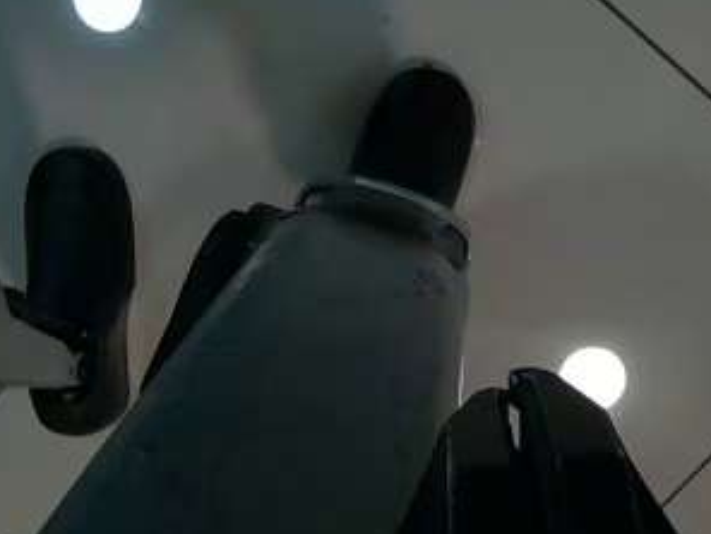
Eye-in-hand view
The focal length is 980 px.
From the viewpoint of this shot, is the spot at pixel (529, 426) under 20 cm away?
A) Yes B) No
A
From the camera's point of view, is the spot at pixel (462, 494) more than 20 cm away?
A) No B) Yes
A
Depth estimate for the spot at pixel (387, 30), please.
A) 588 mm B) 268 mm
A
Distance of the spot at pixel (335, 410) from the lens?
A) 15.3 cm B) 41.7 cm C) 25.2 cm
A
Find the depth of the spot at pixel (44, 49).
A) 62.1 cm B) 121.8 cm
A
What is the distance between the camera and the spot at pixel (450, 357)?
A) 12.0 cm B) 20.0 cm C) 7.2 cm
B
